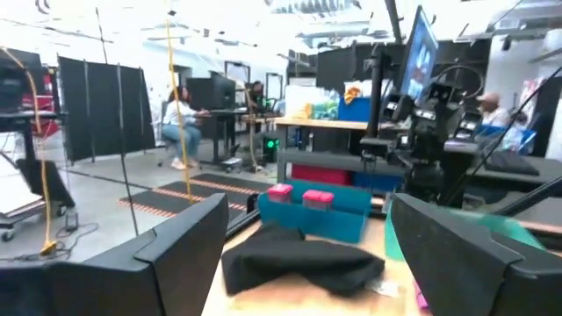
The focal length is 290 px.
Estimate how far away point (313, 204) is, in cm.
65.5
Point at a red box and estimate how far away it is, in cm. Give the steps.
Location: (317, 198)
Endpoints: (303, 197), (331, 201)
Apparent size = sqrt((331 - 303)**2 + (201 - 197)**2) = 28 px
Actual size ~ 6.4 cm
Distance from the camera = focal length * actual size / apparent size = 290 * 6.4 / 28 = 66.3 cm
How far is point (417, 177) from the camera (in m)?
0.68
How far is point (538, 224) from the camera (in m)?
0.74
